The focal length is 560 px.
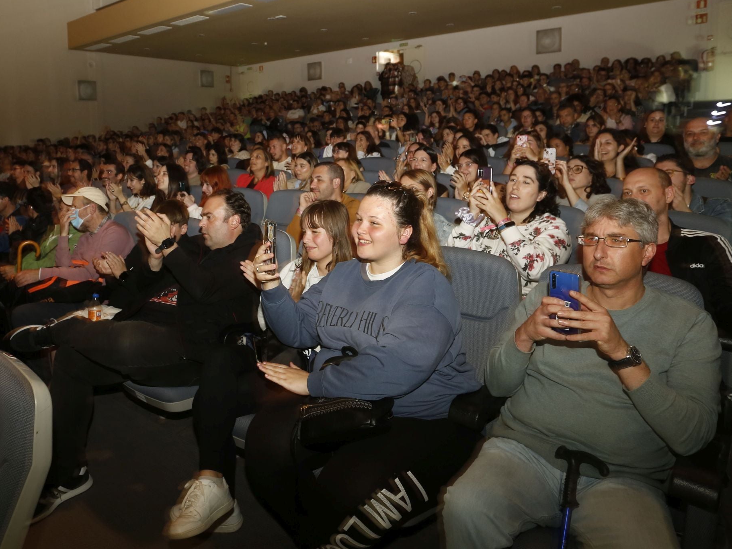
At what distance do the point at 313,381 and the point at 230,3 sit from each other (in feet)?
29.2

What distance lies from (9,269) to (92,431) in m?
1.21

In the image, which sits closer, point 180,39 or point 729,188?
point 729,188

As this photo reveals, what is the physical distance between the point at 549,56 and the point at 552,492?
10649mm

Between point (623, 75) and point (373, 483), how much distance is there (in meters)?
8.41

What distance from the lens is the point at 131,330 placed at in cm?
205

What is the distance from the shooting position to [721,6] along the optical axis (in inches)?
324

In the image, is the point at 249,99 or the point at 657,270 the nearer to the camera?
the point at 657,270

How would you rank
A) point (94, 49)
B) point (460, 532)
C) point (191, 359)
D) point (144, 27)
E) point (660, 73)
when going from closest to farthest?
point (460, 532) → point (191, 359) → point (660, 73) → point (144, 27) → point (94, 49)

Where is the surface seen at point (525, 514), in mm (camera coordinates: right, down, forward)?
(379, 571, 1334)

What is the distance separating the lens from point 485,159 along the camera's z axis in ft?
12.6

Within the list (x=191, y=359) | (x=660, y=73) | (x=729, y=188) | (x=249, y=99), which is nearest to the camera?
(x=191, y=359)

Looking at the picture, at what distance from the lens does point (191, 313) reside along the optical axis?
6.94ft

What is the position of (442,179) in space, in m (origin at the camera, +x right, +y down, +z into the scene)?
(0.60, -0.74, 4.36)

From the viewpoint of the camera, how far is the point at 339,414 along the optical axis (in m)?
1.41

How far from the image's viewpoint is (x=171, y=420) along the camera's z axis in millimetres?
2588

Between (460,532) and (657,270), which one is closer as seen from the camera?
(460,532)

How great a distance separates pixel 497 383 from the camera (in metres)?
1.55

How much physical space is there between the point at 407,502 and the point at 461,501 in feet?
0.47

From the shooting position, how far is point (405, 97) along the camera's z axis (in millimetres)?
11037

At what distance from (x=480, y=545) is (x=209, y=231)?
162 centimetres

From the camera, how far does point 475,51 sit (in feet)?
37.7

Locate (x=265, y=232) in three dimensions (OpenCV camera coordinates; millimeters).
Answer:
(-311, -131, 1716)
